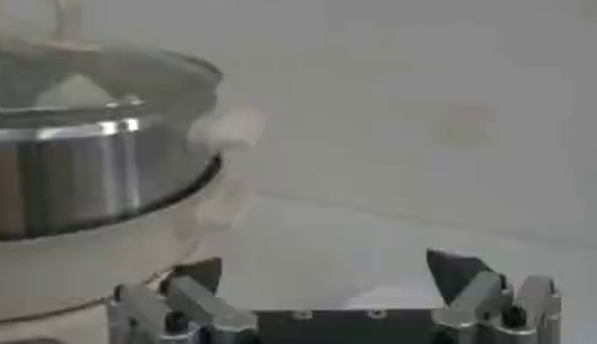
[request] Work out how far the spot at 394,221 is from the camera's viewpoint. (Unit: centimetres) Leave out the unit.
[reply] 69.2
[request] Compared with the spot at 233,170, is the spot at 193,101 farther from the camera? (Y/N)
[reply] N
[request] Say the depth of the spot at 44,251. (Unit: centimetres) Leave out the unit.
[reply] 28.9
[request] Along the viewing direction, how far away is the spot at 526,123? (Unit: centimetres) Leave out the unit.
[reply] 63.7
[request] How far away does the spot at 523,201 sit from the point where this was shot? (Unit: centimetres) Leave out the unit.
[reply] 67.3
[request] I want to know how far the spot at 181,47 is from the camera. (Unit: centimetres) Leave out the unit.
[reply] 70.4
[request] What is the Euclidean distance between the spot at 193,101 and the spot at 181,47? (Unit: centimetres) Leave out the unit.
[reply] 40.2
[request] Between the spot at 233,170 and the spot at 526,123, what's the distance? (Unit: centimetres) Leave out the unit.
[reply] 40.2
